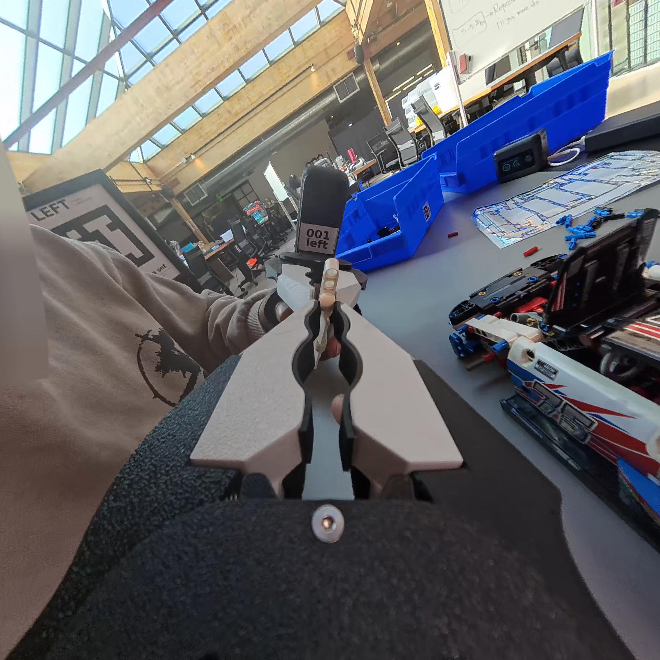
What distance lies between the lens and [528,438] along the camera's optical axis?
0.536 feet

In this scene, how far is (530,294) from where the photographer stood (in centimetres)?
21.1

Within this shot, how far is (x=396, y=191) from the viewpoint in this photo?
669 mm

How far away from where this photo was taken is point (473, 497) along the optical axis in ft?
0.188

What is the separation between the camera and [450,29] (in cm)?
216.2

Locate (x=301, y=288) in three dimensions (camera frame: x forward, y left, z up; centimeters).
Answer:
(18.1, 1.8, 2.7)

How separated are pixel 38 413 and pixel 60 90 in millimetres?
6168

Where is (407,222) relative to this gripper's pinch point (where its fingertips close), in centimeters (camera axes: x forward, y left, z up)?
(30.1, -12.7, 16.1)

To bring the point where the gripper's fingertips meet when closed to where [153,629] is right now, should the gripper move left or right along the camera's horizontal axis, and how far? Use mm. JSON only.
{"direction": "left", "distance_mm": 25}

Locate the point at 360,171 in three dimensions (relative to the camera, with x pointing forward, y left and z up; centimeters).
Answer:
(263.0, -28.9, 150.4)

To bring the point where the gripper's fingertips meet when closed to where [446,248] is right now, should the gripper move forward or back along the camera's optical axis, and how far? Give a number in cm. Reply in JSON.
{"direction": "forward", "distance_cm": 27.6}

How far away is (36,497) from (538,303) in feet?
1.185

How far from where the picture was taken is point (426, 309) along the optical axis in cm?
32.7

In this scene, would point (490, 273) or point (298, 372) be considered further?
point (490, 273)

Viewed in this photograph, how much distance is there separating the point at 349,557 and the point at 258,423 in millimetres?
37

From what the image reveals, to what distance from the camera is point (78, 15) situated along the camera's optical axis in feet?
12.754

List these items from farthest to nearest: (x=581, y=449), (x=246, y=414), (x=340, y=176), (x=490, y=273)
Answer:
1. (x=490, y=273)
2. (x=340, y=176)
3. (x=581, y=449)
4. (x=246, y=414)

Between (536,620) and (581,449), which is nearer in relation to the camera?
(536,620)

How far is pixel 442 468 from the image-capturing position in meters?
0.063

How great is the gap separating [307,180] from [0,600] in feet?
1.106

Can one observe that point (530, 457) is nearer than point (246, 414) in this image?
No

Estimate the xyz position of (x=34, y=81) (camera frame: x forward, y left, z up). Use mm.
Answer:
(3994, 4266, 3587)

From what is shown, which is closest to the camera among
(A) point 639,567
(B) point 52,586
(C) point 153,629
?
(C) point 153,629

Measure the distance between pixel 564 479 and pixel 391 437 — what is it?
0.135 m

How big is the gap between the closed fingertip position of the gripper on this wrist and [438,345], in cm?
15.8

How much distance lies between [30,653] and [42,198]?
0.860m

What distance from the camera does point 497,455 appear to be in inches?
2.56
